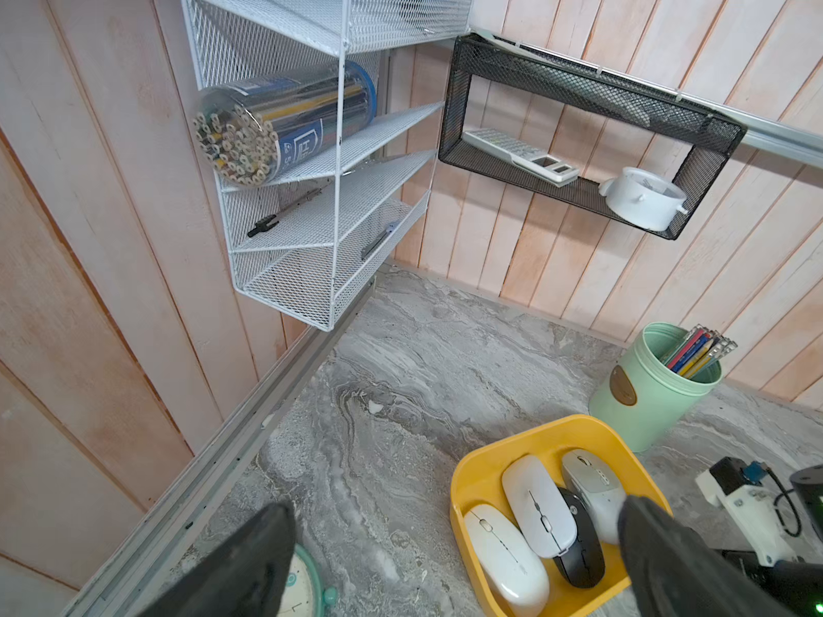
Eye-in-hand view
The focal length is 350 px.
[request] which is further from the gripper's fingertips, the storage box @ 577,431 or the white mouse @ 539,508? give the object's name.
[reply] storage box
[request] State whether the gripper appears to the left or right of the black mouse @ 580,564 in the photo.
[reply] left
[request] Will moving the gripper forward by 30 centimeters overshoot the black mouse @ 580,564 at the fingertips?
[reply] Yes.
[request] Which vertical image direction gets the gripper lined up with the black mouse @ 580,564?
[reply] down
